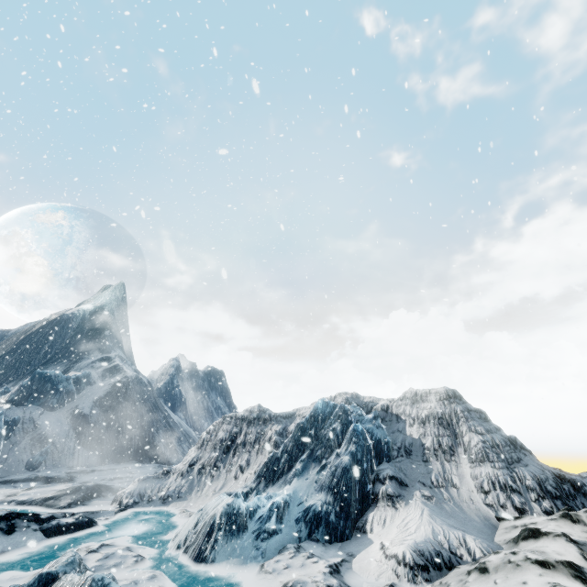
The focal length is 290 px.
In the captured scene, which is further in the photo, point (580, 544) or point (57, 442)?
point (57, 442)

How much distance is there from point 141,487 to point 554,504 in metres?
19.0

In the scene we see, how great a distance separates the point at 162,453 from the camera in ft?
113

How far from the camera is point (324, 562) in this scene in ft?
27.1

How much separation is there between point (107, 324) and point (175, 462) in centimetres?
3255

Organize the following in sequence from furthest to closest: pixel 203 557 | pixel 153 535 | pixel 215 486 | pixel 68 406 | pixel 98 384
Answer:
pixel 98 384 → pixel 68 406 → pixel 215 486 → pixel 153 535 → pixel 203 557

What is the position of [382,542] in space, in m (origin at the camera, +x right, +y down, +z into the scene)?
(2.74, 7.70, 9.08)

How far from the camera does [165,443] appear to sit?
120 ft

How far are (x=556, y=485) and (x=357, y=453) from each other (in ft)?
23.7

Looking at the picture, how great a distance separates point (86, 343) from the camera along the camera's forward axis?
167 ft

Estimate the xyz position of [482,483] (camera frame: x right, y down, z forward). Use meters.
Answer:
(7.22, 7.26, 11.20)

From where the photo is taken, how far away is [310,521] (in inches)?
412

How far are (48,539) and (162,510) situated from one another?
523 centimetres

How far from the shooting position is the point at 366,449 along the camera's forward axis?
13352mm

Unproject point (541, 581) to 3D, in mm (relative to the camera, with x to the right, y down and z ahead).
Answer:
(4953, 5740, 5859)

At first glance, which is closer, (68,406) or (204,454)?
(204,454)

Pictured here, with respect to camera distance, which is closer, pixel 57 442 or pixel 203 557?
pixel 203 557

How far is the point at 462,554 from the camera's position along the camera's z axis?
8.27m

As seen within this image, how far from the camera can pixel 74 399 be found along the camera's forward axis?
35.9 metres

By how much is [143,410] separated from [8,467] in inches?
529

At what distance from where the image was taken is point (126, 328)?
62875 mm

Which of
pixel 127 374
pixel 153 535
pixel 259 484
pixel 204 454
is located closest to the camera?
pixel 153 535

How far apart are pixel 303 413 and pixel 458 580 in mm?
13993
